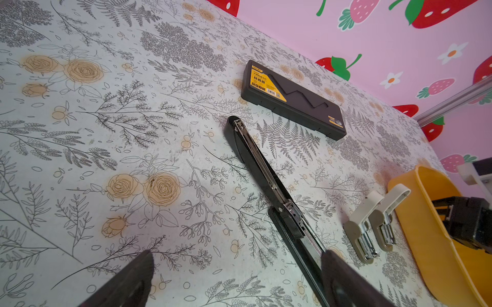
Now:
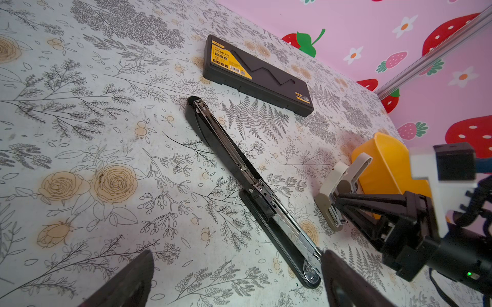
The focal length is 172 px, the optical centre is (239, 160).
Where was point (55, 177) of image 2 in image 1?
[118, 178]
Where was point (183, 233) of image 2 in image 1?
[215, 242]
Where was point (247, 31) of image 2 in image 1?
[283, 55]
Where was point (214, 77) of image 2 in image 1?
[251, 98]
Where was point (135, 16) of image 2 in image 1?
[188, 44]
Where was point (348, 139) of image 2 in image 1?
[382, 167]
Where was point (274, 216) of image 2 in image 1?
[301, 238]
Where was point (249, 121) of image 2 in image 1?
[281, 141]
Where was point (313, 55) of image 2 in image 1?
[347, 78]
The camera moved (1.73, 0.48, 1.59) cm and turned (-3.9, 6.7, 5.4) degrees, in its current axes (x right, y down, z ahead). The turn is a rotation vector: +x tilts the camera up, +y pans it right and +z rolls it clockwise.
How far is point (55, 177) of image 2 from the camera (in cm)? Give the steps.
Match in image 1: (118, 178)
Lens distortion: small
Corrected for the turn = (118, 178) rotated by (3.9, -6.7, -5.4) degrees = (88, 181)
Shift in x = 88 − 55 = 33 px
Pixels from centre = 88 − 239 = -151 px
Depth = (focal length × move right − pixels from centre × move ahead) / shift = (172 × 1.73 − (-151) × 1.59) / 33 = (297.56 − (-240.09)) / 33 = 537.65 / 33 = 16.3 cm
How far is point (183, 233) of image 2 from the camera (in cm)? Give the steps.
Match in image 1: (215, 242)
Lens distortion: small, but non-square pixels can throw off triangulation
Depth by eye ≈ 18.8 cm
